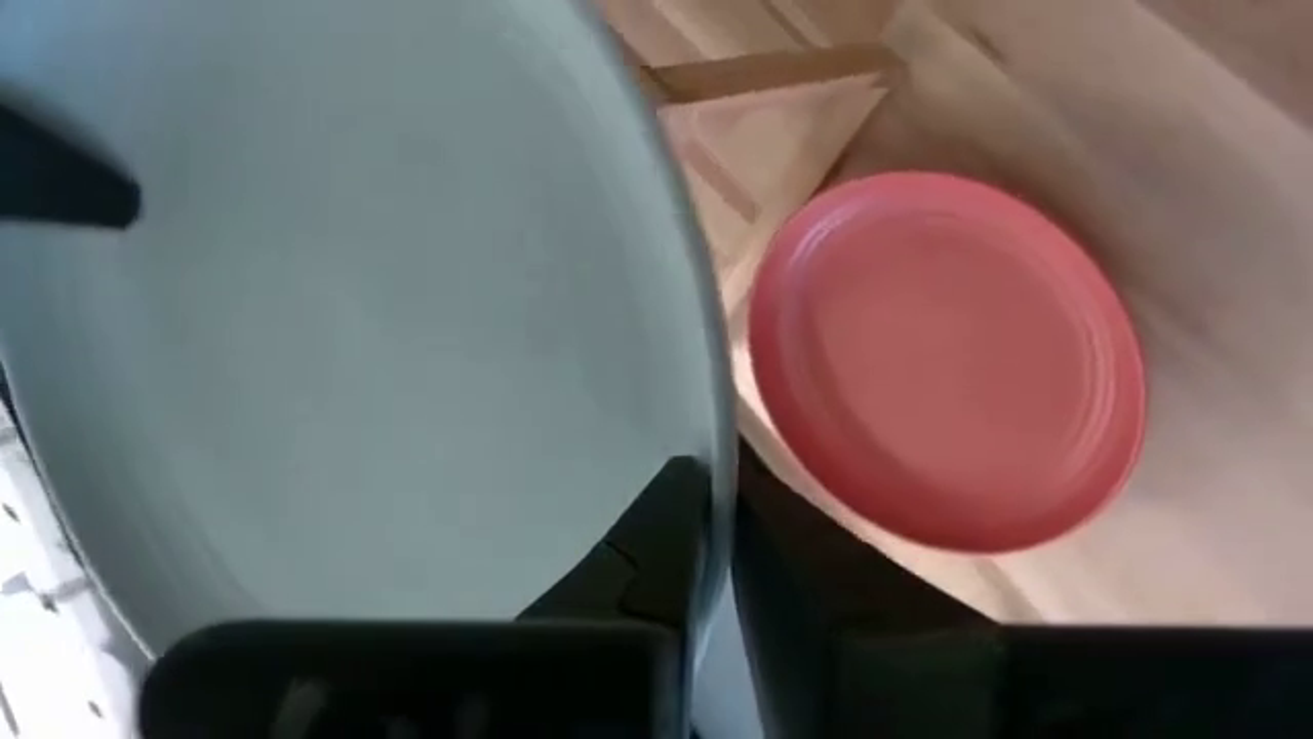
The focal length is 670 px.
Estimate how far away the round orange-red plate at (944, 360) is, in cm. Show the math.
Actual size ~ 19.3 cm
Edge pixels: (798, 213), (1096, 510)
Size in pixels = sqrt((1096 - 798)**2 + (510 - 213)**2) = 421 px
Depth = focal length * actual size / size in pixels = 670 * 19.3 / 421 = 30.7 cm
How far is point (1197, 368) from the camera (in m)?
0.264
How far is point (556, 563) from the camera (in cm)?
14.1
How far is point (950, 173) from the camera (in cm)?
30.6
